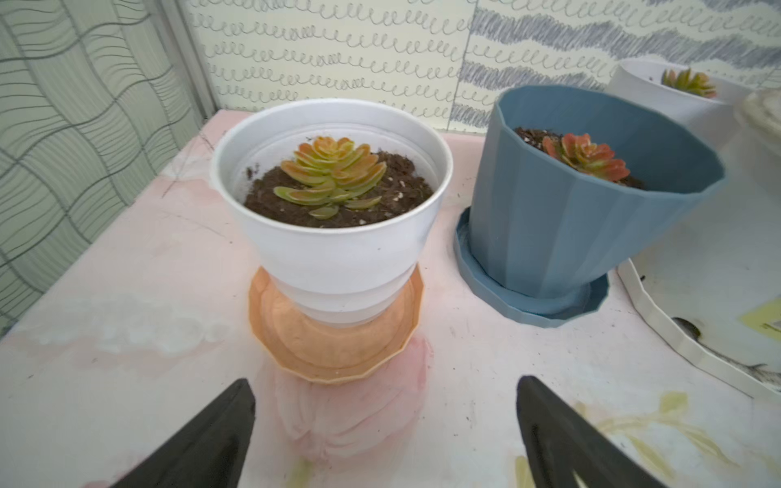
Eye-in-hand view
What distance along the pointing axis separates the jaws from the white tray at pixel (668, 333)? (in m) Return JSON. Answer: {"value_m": 0.101}
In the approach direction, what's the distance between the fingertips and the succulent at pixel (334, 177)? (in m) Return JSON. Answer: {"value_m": 0.093}
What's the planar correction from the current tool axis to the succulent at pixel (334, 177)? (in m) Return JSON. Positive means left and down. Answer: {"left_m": 0.029, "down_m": -0.045}
